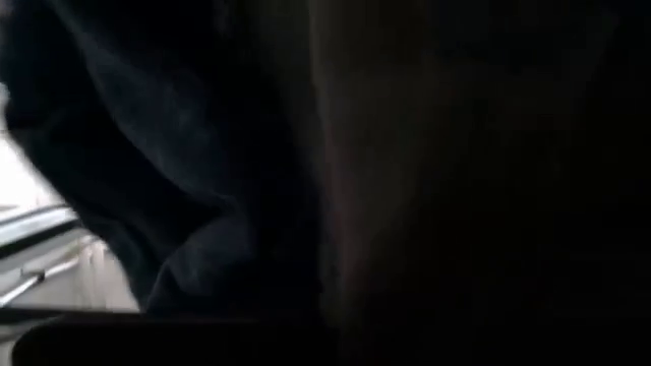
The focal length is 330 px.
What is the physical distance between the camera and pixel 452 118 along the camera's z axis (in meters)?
0.059

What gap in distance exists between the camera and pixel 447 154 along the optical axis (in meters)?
0.060

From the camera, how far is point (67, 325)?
3.5 cm

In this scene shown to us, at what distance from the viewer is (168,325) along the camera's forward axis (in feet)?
0.115

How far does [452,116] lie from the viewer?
0.059 metres
